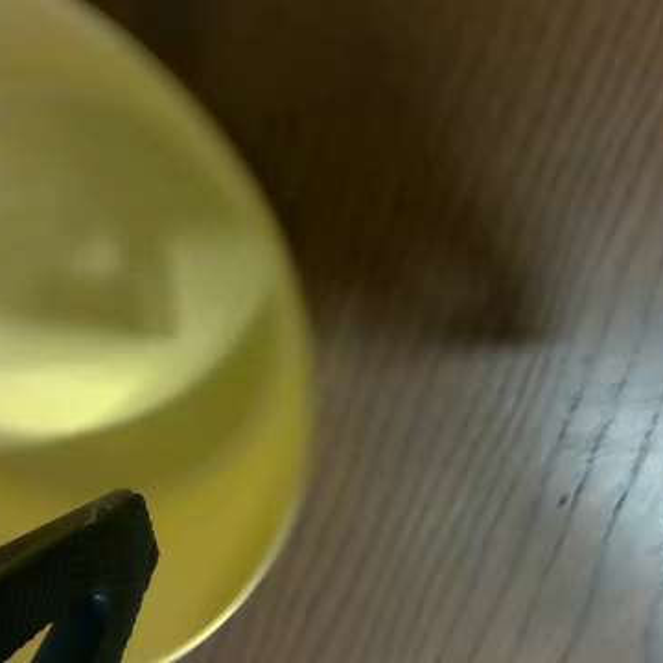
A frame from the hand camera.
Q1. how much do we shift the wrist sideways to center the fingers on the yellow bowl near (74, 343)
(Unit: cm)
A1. left: 7.7

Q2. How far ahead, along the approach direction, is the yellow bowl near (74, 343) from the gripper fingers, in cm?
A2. 4.7

